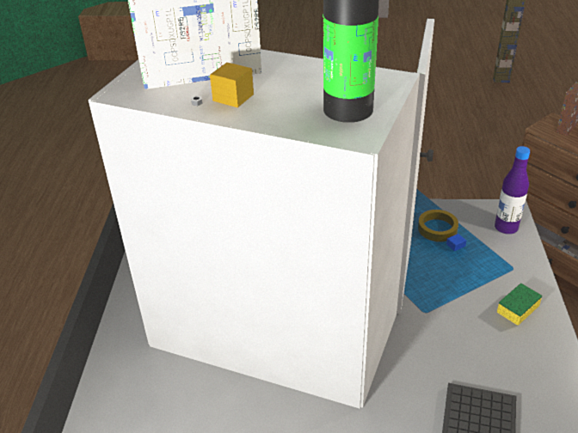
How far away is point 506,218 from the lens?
1.651 m

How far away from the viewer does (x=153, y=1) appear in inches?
40.02

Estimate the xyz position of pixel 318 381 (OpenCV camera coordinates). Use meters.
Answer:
(0.057, 0.315, 1.295)

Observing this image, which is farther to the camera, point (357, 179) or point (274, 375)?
point (274, 375)

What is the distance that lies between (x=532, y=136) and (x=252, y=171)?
167.3 centimetres

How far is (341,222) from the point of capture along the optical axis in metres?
1.028

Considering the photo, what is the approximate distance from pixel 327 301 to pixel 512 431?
43.2cm

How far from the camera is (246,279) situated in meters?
1.192

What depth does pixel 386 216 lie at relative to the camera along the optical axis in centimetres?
110.3

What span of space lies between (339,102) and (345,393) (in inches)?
22.99

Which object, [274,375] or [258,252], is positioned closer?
[258,252]

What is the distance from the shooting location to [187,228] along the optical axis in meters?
1.169

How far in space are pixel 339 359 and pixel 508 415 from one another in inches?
13.30

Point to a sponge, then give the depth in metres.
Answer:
(519, 303), 1.449 metres

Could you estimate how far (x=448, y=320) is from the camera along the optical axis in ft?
4.805

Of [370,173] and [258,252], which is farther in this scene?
[258,252]

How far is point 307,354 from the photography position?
125.6 centimetres

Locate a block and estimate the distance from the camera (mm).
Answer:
(231, 84), 1023 mm

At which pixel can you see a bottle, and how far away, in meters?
(513,194), 1.602 meters

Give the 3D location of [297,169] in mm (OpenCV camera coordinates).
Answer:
(12, -69, 999)
